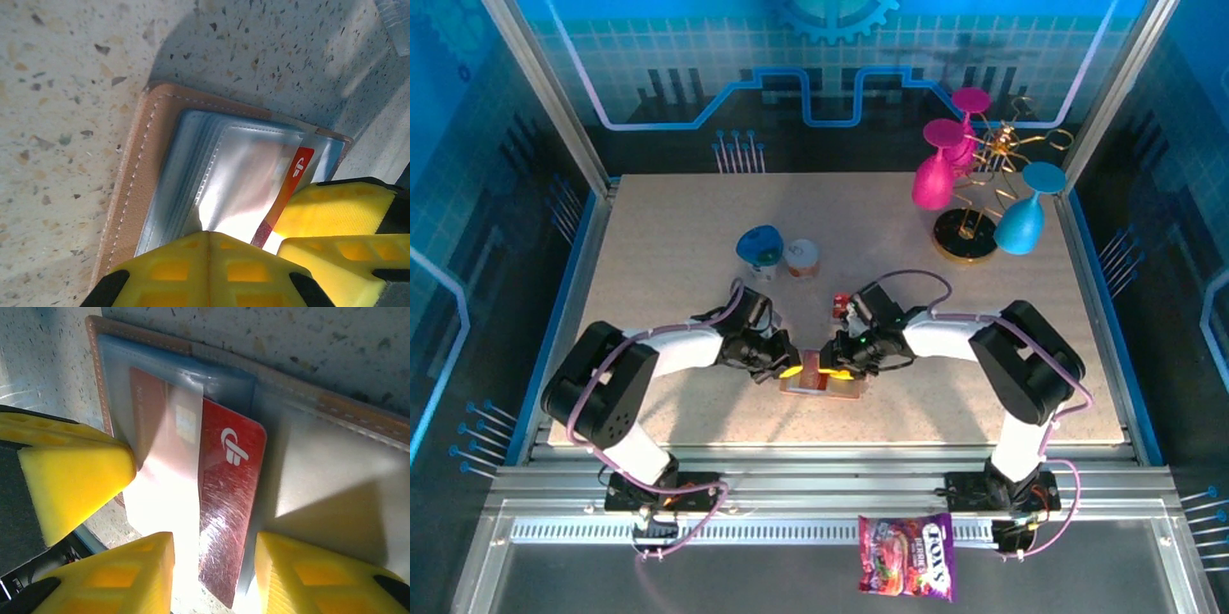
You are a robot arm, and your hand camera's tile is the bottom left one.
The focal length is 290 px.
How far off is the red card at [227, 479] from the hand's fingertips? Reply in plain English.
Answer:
The red card at [227, 479] lies roughly 24 millimetres from the fingertips.
